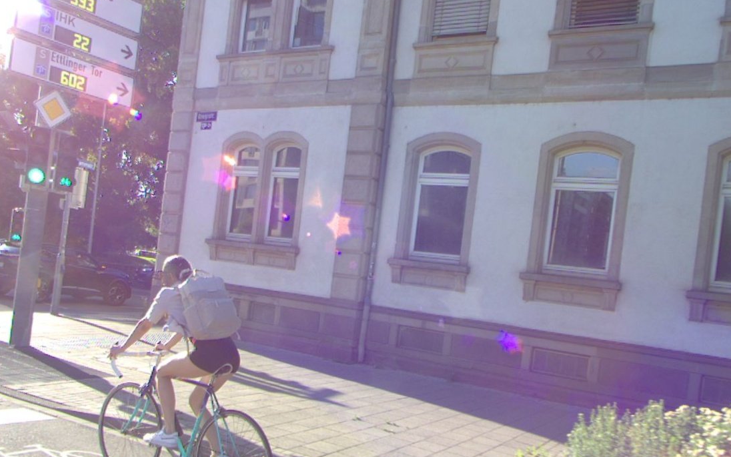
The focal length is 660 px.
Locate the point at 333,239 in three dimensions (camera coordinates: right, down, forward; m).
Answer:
(-0.58, 0.21, 12.05)

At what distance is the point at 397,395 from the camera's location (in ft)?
28.5

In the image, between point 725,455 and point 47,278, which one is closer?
point 725,455

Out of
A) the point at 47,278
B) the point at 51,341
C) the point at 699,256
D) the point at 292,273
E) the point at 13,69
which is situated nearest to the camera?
the point at 699,256

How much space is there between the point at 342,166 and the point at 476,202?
269 cm

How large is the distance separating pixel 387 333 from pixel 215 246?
4282 millimetres

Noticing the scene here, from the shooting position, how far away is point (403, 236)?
37.5 ft

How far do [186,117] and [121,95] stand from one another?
3.73 meters

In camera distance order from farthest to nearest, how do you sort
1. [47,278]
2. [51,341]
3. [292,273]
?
[47,278], [292,273], [51,341]

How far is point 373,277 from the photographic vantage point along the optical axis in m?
11.6

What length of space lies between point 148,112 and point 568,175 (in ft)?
78.4

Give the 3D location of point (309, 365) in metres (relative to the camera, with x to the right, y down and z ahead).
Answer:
(-0.92, 2.17, 10.69)

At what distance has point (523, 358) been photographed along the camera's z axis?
9940mm

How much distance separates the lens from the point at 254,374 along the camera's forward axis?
4.11 meters

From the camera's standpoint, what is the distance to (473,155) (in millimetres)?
10914

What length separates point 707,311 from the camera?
28.7ft

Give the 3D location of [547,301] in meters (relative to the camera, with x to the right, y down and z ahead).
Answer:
(2.80, 1.07, 9.94)

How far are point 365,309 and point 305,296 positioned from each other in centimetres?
131

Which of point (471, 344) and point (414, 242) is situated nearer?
point (471, 344)

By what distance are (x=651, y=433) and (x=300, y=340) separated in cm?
779

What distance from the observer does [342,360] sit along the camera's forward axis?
1136 cm

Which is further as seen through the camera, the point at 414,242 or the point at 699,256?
the point at 414,242

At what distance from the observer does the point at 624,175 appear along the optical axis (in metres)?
9.54
